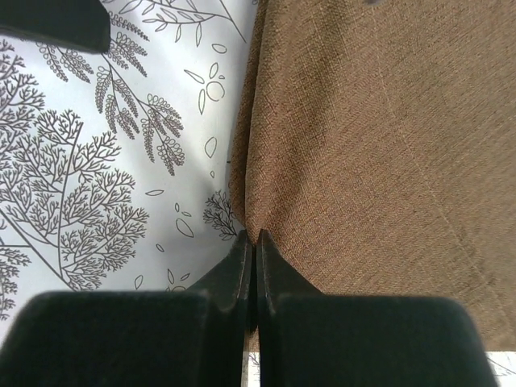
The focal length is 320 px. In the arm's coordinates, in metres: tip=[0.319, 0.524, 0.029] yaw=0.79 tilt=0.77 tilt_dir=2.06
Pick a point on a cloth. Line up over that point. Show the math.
Cloth: at (373, 156)
Going straight down, the gripper lands at: (253, 235)
Gap right in the picture ≈ 0.062 m
Gap up in the picture ≈ 0.038 m
Picture right, in the arm's axes = (cos(yaw), sin(yaw)) = (cos(0.79), sin(0.79)) = (0.704, 0.710)
Picture up, in the arm's axes = (-sin(yaw), cos(yaw)) = (-0.710, 0.704)
Move = gap right × picture right + gap up × picture up = 0.062 × (0.704, 0.710) + 0.038 × (-0.710, 0.704) = (0.017, 0.071) m
New position = tip + move = (0.319, 0.524) + (0.017, 0.071) = (0.336, 0.595) m
Distance to move = √(0.017² + 0.071²) = 0.073 m
Already lined up (within 0.02 m)? 0.073 ≥ 0.02, so no
